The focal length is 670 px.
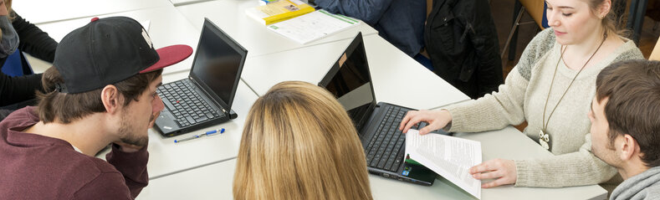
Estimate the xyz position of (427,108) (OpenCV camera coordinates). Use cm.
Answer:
(29, 2, 198)

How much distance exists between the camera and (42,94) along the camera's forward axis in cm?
132

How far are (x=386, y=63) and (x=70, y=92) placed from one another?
4.01 feet

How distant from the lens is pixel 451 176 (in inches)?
60.2

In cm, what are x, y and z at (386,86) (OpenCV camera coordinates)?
(18, -4, 212)

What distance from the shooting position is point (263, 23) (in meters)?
2.65

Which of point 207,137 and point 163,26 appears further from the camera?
point 163,26

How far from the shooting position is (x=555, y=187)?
5.17 ft

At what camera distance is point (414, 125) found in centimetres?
181

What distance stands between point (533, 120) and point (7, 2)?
5.23 feet

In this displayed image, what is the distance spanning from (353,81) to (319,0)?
41.7 inches

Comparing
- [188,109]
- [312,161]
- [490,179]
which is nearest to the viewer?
[312,161]

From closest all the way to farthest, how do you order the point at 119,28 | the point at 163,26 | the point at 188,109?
1. the point at 119,28
2. the point at 188,109
3. the point at 163,26

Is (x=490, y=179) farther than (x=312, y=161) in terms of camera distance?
Yes

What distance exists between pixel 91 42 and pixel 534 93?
122 cm

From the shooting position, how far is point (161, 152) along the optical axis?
5.87 feet

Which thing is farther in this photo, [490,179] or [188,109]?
[188,109]

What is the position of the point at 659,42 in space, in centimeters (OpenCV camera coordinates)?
(103, -18, 202)

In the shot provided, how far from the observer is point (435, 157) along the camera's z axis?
1.62 m

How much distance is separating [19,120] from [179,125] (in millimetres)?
586

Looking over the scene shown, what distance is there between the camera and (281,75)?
2214mm

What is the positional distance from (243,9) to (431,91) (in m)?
1.06

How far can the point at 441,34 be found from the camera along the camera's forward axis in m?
2.70
